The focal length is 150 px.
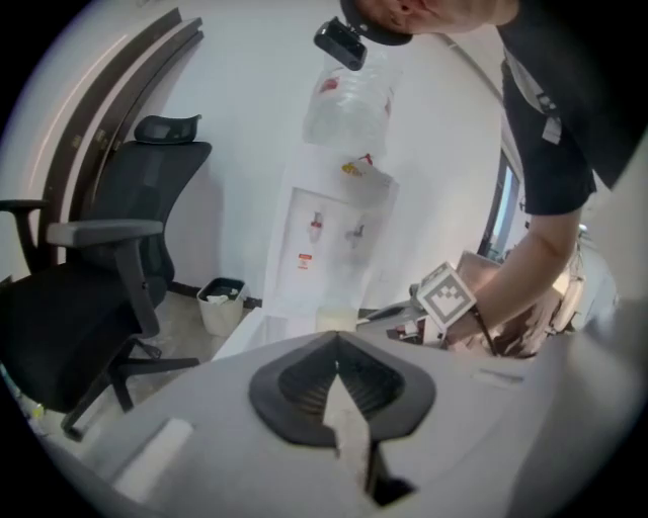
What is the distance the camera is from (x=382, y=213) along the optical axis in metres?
0.37

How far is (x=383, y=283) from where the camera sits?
0.95m

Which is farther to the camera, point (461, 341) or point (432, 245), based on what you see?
point (432, 245)

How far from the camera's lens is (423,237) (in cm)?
91.6

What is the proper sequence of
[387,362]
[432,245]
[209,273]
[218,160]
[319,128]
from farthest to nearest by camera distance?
[432,245] > [209,273] > [218,160] > [319,128] > [387,362]

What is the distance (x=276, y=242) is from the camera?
32.8 centimetres

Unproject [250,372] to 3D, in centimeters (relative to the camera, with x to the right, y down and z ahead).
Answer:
(-3.6, 5.3, 5.6)

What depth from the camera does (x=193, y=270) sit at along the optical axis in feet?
2.13

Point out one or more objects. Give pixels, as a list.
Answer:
- big clear bottle [349, 100]

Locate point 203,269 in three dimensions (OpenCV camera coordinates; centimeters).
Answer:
(-65.4, 5.8, 66.0)

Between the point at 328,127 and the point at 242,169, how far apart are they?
1.539ft

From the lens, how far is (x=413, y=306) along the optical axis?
23.2cm

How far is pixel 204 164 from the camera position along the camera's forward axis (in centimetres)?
52.2

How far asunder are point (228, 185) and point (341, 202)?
23.03 inches

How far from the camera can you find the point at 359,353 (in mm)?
78

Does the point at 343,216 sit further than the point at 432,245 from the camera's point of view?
No

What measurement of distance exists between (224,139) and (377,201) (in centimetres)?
74.5

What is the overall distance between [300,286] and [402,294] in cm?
89.7
